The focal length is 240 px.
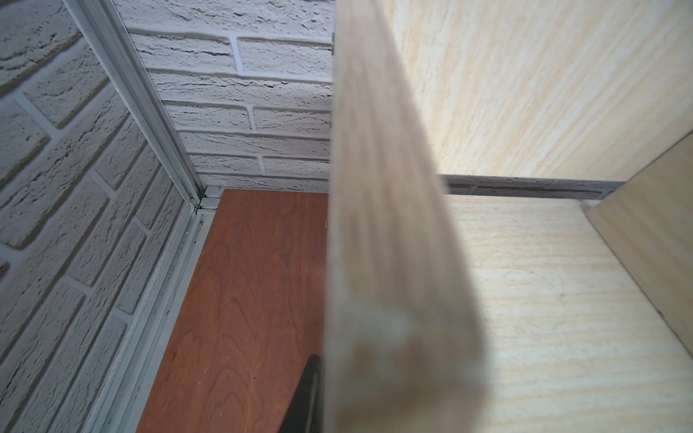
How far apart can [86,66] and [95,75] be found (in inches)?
0.44

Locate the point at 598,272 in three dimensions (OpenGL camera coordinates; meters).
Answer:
(0.146, -0.028, -0.138)

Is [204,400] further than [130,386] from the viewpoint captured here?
No

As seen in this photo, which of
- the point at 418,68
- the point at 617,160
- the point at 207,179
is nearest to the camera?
the point at 418,68

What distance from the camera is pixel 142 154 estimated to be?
1.292 feet

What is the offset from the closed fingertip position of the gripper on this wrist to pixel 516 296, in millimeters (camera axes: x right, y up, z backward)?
(93, 12, -34)

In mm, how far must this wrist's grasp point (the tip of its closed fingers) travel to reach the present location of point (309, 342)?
286

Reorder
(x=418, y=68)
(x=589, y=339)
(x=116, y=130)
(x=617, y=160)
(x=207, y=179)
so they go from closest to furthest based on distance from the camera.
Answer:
(x=418, y=68), (x=589, y=339), (x=617, y=160), (x=116, y=130), (x=207, y=179)

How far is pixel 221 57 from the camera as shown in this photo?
342mm

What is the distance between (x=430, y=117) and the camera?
112 mm

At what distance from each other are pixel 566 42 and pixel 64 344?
0.508m

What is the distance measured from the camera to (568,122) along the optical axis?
128 mm

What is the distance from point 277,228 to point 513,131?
0.396 metres

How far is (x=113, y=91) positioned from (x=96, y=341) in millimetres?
321

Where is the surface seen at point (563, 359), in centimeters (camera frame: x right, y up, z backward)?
(10.5, -6.3, -11.5)

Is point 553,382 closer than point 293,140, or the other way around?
point 553,382

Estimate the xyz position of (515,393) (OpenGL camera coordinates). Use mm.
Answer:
(77, -72, -107)

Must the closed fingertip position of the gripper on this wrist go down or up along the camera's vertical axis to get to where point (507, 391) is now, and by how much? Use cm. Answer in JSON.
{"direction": "down", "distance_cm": 2.1}

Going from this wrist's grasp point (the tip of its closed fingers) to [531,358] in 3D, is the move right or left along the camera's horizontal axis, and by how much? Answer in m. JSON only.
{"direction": "right", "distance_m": 0.089}

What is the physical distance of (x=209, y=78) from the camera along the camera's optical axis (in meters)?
0.364

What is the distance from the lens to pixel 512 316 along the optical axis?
0.407ft

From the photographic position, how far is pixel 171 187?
18.46 inches

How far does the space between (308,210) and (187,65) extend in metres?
0.282

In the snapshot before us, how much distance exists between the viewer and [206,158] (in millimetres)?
479

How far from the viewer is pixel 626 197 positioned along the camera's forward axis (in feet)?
0.436

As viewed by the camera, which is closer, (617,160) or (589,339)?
(589,339)

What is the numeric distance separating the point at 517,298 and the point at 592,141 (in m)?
0.093
